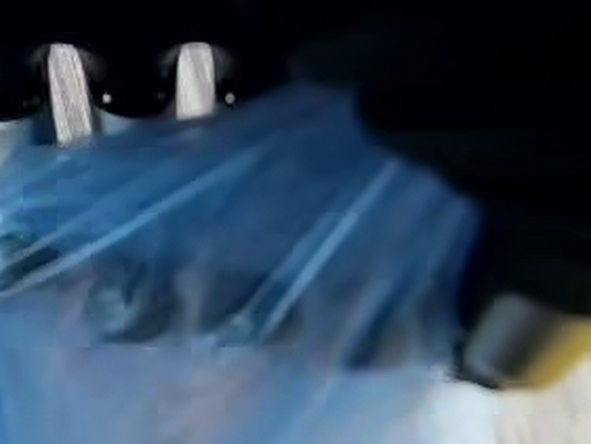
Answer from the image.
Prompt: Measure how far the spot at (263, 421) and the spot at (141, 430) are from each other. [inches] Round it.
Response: 1 inch

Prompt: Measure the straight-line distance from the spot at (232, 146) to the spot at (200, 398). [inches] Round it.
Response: 2 inches

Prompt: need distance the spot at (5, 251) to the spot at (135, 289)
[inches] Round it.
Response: 1 inch

